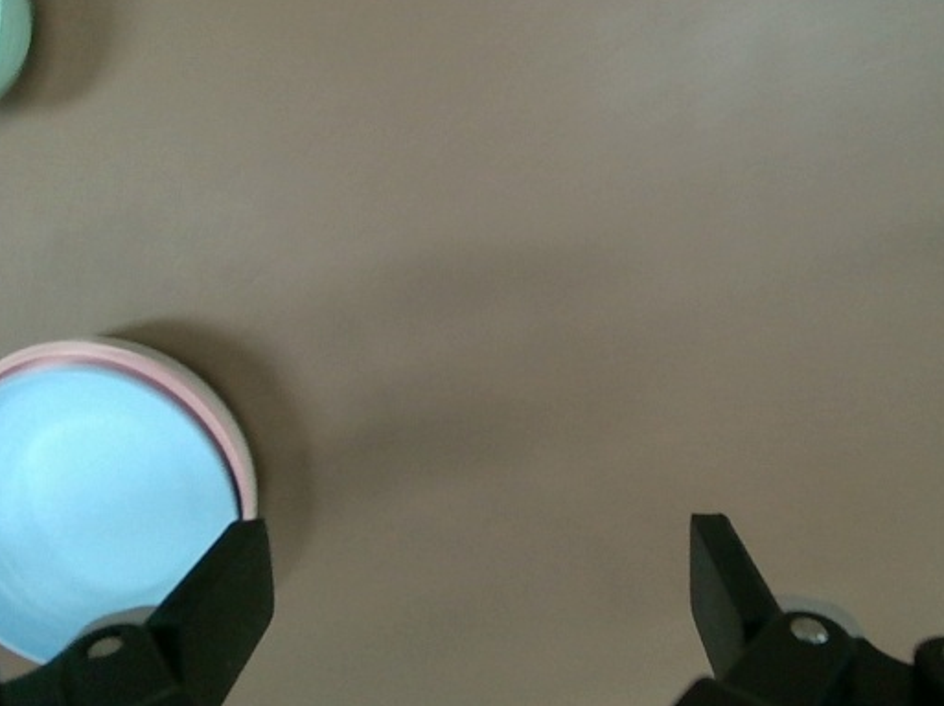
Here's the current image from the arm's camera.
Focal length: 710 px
Tell me the sideways offset of the blue plate at x=85, y=489 relative to the end effector. Answer in centimetres. Number only. Positive means right. -26.7
Checking: how far is the blue plate at x=85, y=489 from my camera right now (centimetres)? Number only. 44.7
